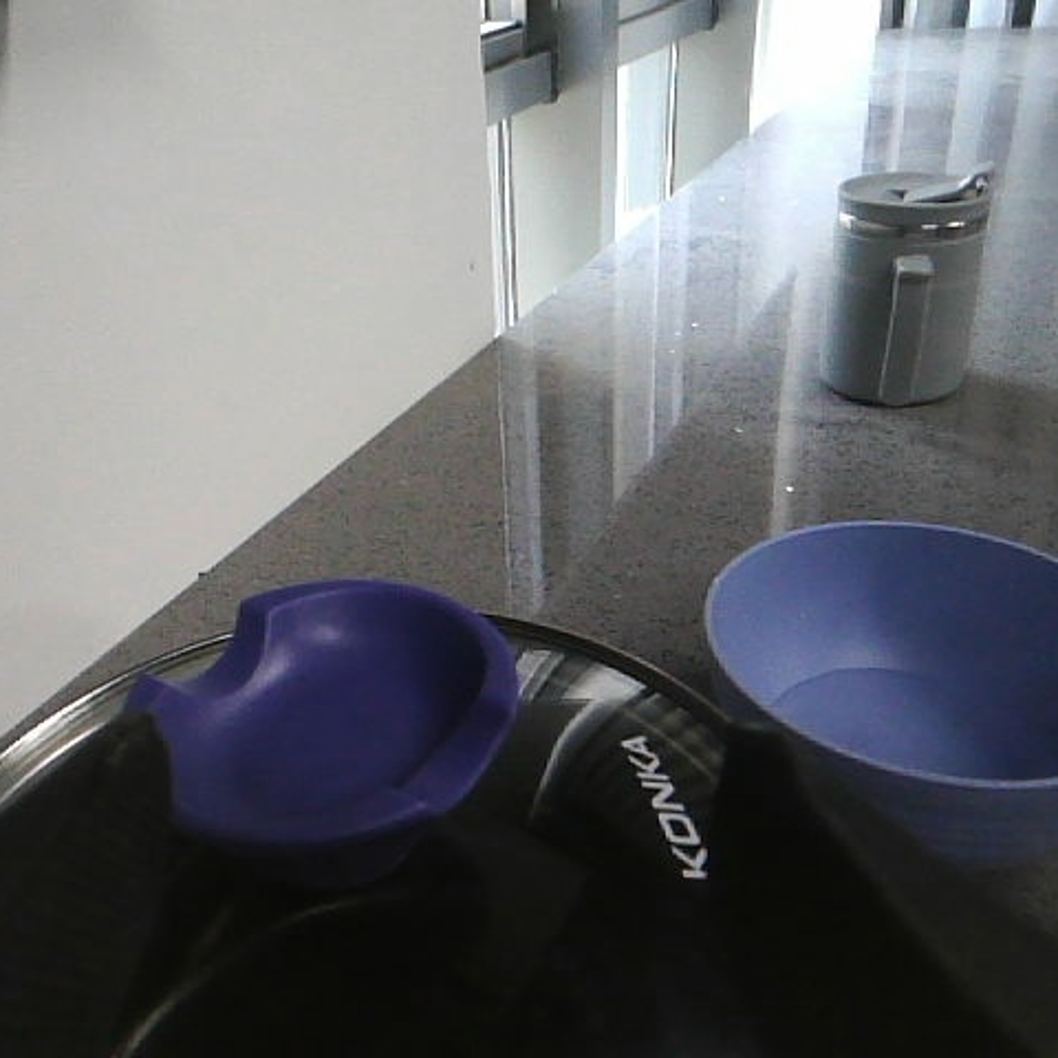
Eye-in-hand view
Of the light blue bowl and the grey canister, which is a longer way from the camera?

The grey canister.

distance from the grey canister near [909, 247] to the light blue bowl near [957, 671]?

28.9 cm.

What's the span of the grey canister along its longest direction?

14.0 cm.

